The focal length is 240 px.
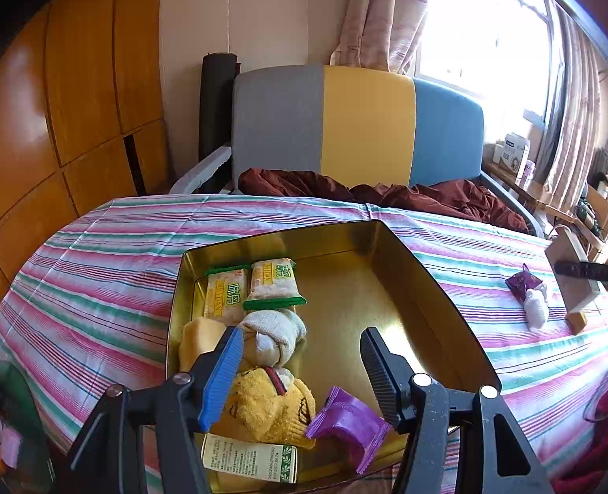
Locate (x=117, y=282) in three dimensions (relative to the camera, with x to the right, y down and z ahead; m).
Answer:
(-0.304, 0.051, 0.307)

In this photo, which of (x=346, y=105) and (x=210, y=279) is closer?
(x=210, y=279)

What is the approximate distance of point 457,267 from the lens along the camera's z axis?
34.9 centimetres

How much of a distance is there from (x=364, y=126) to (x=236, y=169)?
0.572 m

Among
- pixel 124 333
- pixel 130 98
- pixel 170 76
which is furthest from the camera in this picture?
pixel 170 76

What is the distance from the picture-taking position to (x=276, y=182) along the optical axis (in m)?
0.590

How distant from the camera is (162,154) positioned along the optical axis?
3.778ft

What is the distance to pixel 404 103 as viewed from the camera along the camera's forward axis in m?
0.820

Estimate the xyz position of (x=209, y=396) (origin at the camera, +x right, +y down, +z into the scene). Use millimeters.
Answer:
(-32, 50, 67)

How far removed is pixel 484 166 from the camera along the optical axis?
106.4 centimetres

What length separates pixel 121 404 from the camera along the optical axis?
0.050m

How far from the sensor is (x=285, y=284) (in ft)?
0.836

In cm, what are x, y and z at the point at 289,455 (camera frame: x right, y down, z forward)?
(-1.0, 14.5, 12.4)

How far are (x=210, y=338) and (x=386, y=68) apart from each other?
120.3 centimetres

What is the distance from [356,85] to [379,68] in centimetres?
21.3

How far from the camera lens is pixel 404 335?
0.248 m

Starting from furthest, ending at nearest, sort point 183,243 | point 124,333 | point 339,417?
1. point 183,243
2. point 124,333
3. point 339,417

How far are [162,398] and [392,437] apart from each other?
0.668 ft

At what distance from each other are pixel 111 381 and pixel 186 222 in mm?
331

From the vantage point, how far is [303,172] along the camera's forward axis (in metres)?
0.627

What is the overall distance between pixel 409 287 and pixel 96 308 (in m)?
0.460

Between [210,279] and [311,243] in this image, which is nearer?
[210,279]
